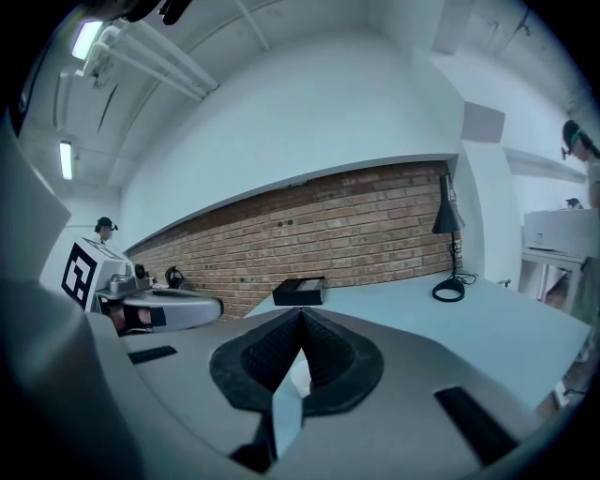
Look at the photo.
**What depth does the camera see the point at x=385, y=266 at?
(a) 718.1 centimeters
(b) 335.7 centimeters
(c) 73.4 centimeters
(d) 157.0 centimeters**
(c)

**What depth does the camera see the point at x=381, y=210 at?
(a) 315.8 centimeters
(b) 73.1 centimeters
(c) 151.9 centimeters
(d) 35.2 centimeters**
(b)

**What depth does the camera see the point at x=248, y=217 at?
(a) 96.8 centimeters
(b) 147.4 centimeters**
(a)

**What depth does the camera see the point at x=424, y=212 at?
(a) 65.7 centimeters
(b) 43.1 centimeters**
(a)

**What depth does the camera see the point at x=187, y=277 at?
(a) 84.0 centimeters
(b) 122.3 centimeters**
(b)

